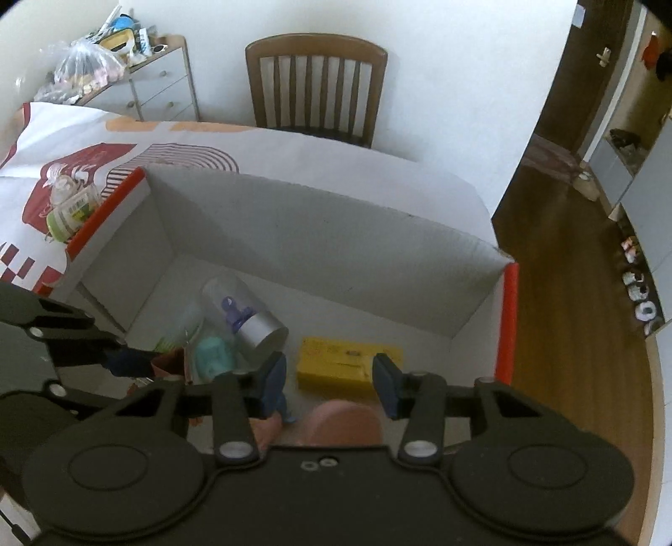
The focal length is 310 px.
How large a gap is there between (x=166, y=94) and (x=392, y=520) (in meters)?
1.290

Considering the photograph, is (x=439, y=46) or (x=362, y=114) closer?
(x=439, y=46)

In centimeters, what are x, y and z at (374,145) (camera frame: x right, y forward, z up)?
(16.8, 106.1, 52.1)

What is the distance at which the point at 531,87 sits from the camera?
2.219 ft

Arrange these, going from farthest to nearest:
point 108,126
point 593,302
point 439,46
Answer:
point 593,302
point 439,46
point 108,126

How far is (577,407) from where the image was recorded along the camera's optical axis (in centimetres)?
90.7

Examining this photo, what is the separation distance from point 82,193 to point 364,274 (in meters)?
0.360

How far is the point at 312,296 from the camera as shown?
0.872 ft

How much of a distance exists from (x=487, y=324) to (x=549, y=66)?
993 mm

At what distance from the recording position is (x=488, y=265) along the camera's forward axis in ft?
0.568

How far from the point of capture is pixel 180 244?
0.274 m

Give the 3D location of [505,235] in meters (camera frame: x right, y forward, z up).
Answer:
(0.898, 1.392, 0.263)

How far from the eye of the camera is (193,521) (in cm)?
3.6

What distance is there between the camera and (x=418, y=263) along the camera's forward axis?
0.645 ft

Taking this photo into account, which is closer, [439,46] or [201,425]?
[201,425]

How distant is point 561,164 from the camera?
71.08 inches

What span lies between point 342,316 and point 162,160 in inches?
13.77

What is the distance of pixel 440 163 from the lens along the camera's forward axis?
1038 millimetres

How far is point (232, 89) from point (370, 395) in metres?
1.220

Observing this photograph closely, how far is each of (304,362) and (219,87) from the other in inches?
48.23

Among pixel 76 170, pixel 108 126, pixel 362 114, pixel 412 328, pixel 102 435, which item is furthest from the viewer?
pixel 362 114

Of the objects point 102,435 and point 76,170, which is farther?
point 76,170

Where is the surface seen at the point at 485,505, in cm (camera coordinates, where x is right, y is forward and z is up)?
(2.6, 3.8, -3.7)
